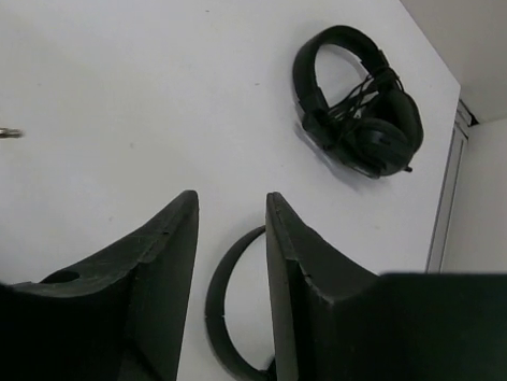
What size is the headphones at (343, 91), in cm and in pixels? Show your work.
Physical size ≈ 18.0 cm
Edges: (310, 40), (396, 173)
Apparent size = √((396 − 310)² + (173 − 40)²) = 158 px
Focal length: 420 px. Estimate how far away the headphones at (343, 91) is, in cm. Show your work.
Depth = focal length × physical size / apparent size = 420 × 18.0 / 158 = 47.8 cm
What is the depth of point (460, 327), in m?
0.031
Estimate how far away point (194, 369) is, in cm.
33.7
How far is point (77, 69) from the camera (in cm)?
33.1
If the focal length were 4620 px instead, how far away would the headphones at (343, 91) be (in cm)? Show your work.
Depth = focal length × physical size / apparent size = 4620 × 18.0 / 158 = 526.3 cm
